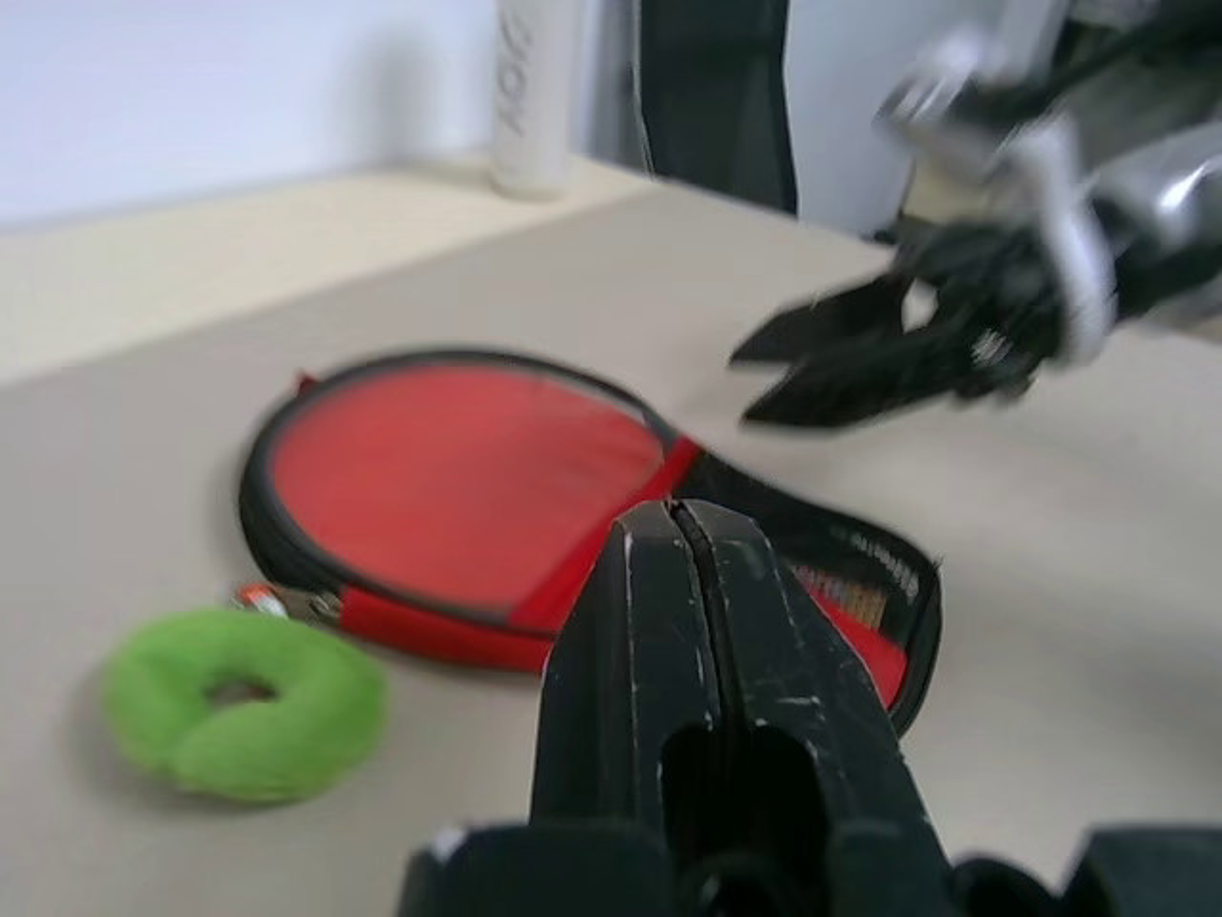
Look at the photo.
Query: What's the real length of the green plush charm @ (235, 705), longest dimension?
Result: 79 mm
